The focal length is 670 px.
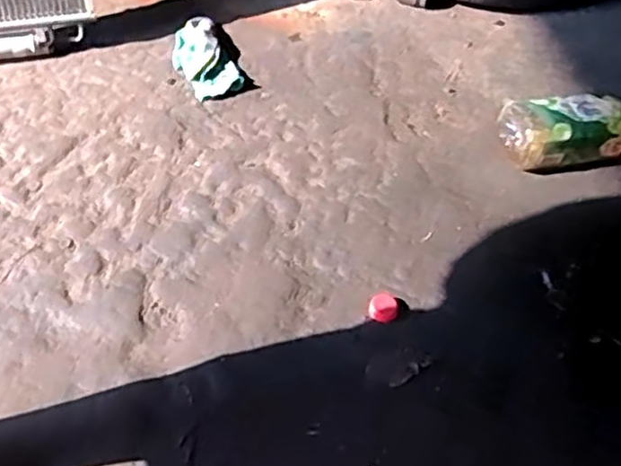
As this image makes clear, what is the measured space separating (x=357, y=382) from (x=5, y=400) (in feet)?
1.225

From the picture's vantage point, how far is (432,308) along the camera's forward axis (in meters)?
0.812

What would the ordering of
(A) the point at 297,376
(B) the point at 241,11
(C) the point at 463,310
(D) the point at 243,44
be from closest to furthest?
(A) the point at 297,376
(C) the point at 463,310
(D) the point at 243,44
(B) the point at 241,11

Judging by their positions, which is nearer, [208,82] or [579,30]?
[208,82]

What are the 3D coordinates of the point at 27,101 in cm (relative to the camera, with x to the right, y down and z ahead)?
(-44.2, -20.6, 101.8)

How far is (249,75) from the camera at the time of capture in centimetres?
108.4

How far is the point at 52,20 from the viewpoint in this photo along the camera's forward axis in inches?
42.14

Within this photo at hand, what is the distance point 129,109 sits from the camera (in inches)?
39.99

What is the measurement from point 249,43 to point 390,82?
0.250 metres

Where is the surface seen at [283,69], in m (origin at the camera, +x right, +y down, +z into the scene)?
(-0.046, -0.271, 1.112)

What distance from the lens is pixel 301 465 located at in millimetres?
678

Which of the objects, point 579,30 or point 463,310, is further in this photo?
point 579,30

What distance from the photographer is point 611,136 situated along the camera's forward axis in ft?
3.079

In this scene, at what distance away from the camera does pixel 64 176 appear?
91.1 cm

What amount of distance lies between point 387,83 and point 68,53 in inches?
21.05

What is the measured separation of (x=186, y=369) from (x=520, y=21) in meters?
0.908

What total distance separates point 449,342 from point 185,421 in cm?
30.7

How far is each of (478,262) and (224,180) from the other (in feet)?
1.147

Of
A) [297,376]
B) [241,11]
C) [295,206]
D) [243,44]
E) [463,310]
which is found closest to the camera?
[297,376]

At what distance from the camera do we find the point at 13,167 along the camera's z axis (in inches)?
36.11

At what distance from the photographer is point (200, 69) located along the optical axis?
1076mm

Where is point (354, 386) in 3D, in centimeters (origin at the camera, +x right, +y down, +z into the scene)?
(4.6, 16.5, 73.8)

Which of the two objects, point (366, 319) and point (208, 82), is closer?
point (366, 319)
